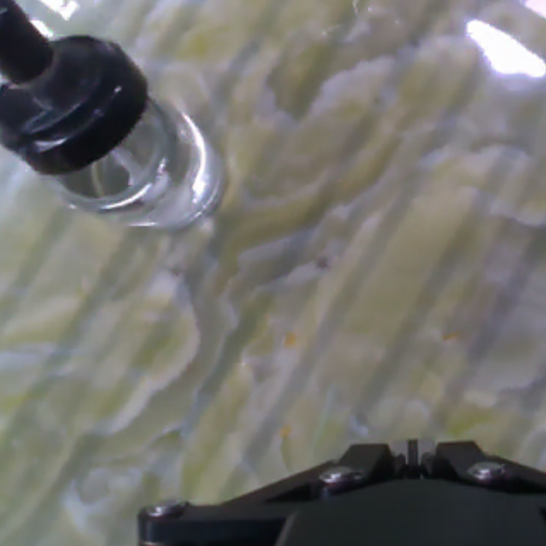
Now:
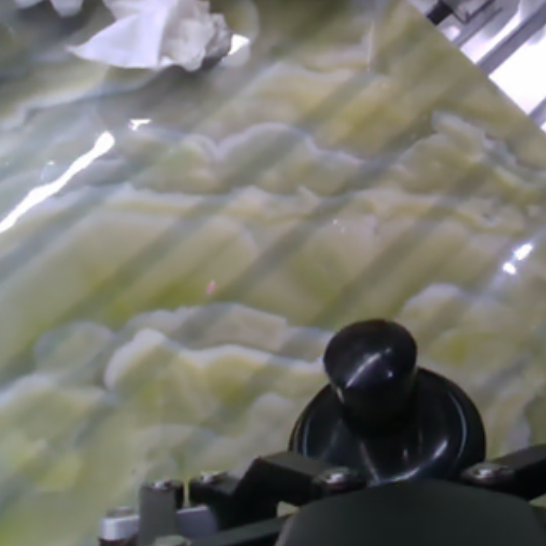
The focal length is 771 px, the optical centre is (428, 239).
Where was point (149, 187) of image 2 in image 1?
out of view
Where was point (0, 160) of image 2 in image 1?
out of view
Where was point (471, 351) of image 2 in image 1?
[212, 43]
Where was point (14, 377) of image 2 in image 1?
out of view
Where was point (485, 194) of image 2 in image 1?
out of view
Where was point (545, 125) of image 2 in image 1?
out of view
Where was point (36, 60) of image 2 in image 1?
out of view
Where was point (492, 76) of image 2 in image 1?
out of view
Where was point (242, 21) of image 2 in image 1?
out of view
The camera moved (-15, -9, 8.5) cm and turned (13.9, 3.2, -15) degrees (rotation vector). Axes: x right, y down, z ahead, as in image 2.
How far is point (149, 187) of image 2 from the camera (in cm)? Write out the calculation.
Same point in image 1: out of view, so can't triangulate
Depth ≈ 37.4 cm
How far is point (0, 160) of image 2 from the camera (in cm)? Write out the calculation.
Same point in image 1: out of view, so can't triangulate
Depth ≈ 36.8 cm
